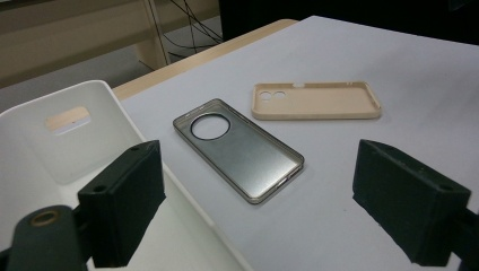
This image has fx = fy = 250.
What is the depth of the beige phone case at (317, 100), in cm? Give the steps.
Physical span ≈ 17.6 cm
Endpoints: (252, 102), (376, 100)
Span in pixels = sqrt((376 - 252)^2 + (102 - 100)^2) = 124 px
Distance from the camera = focal length * physical span / span in pixels = 250 * 17.6 / 124 = 35.5 cm
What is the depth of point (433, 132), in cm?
29.5
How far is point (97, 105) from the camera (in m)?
0.258
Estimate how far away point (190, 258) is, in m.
0.201
